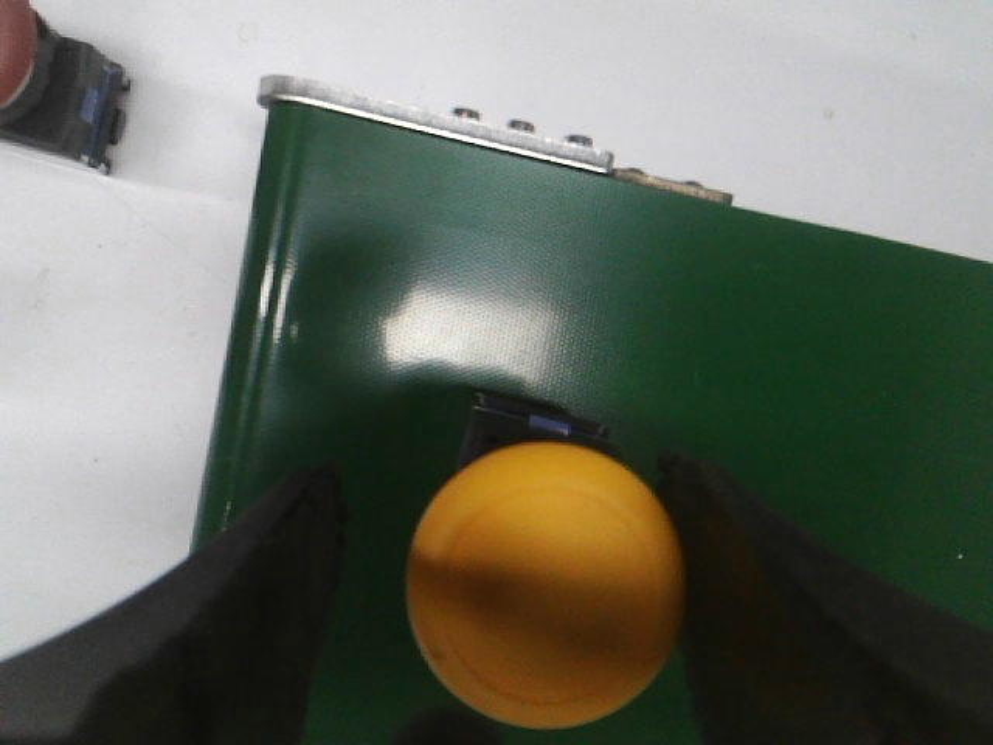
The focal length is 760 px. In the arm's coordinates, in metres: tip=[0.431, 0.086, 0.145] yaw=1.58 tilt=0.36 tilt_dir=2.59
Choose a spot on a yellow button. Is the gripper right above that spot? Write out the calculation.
Yellow button: pixel (546, 562)
Spot straight below the gripper: (495, 558)
Error right in the image ≈ 0.004 m
Error up in the image ≈ 0.003 m
Image right, in the arm's axes = (cos(yaw), sin(yaw)) = (cos(1.58), sin(1.58)) = (-0.009, 1.000)
Image up, in the arm's axes = (-sin(yaw), cos(yaw)) = (-1.000, -0.009)
Move = error right · image right + error up · image up = 0.004 · (-0.009, 1.000) + 0.003 · (-1.000, -0.009) = (-0.003, 0.004) m
New position = tip + move = (0.431, 0.086) + (-0.003, 0.004) = (0.428, 0.090) m
Length of the move = √((-0.003)² + 0.004²) = 0.005 m
Lined up (within 0.02 m)? 0.005 < 0.02, so yes
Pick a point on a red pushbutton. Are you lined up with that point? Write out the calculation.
Red pushbutton: pixel (19, 30)
Spot straight below the gripper: (495, 558)
Error right in the image ≈ -0.087 m
Error up in the image ≈ 0.089 m
Image right, in the arm's axes = (cos(yaw), sin(yaw)) = (cos(1.58), sin(1.58)) = (-0.009, 1.000)
Image up, in the arm's axes = (-sin(yaw), cos(yaw)) = (-1.000, -0.009)
Move = error right · image right + error up · image up = -0.087 · (-0.009, 1.000) + 0.089 · (-1.000, -0.009) = (-0.088, -0.088) m
New position = tip + move = (0.431, 0.086) + (-0.088, -0.088) = (0.343, -0.002) m
Length of the move = √((-0.088)² + (-0.088)²) = 0.124 m
Lined up (within 0.02 m)? 0.124 ≥ 0.02, so no
